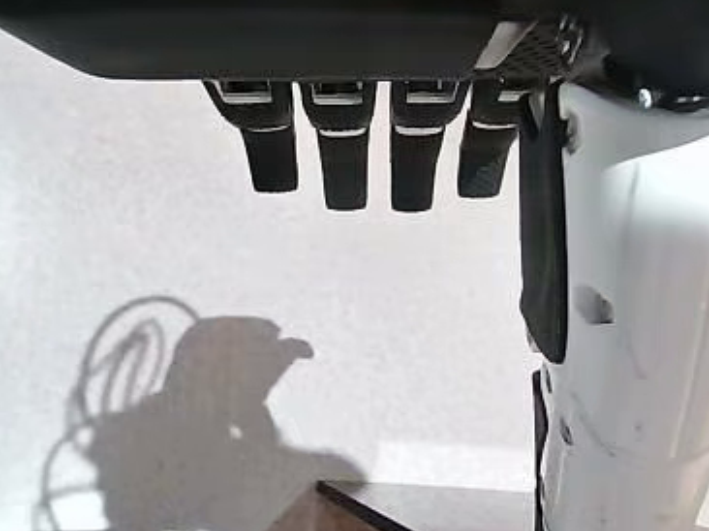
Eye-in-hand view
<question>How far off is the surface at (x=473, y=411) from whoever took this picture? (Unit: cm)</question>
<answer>Roughly 60.3 cm.</answer>
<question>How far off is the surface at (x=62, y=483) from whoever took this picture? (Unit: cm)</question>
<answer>Roughly 48.6 cm.</answer>
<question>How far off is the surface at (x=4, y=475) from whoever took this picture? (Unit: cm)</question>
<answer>Roughly 47.8 cm.</answer>
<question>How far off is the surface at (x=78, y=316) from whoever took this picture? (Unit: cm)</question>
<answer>Roughly 52.9 cm.</answer>
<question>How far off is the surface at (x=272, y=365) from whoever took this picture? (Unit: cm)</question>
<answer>Roughly 56.2 cm.</answer>
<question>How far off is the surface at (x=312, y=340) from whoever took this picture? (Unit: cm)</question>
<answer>Roughly 58.1 cm.</answer>
